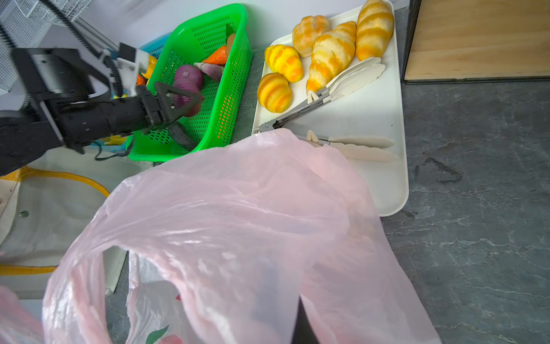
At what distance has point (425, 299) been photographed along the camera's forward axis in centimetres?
21.9

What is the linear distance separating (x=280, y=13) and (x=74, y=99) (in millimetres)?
418

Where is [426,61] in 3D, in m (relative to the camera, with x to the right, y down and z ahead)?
(0.222, -0.145, 0.288)

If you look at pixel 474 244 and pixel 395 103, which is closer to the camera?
pixel 474 244

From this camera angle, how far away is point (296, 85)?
40.3 centimetres

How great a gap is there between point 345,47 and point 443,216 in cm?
28.2

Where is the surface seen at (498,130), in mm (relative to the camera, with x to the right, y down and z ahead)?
(271, -40, 236)

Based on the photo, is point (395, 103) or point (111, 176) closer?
point (395, 103)

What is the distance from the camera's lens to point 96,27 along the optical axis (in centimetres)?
61.6

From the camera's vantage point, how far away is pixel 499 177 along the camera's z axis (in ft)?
0.730

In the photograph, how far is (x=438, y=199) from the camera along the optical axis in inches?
9.48

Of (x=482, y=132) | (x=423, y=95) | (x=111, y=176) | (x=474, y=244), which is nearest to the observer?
(x=474, y=244)

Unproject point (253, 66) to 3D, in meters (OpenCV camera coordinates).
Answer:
(-0.062, -0.239, 0.498)

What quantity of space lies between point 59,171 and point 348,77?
0.592 m

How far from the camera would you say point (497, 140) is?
23.4 centimetres

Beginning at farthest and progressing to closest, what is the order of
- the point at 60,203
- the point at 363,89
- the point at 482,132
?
the point at 60,203 > the point at 363,89 > the point at 482,132

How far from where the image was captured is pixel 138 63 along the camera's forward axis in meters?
0.352

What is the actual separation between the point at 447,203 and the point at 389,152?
0.284 feet

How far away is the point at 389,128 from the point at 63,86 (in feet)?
1.530

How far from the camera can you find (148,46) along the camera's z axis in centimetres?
63.1

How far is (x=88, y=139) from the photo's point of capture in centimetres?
29.7

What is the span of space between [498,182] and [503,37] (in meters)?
0.183

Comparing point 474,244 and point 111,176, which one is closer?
point 474,244
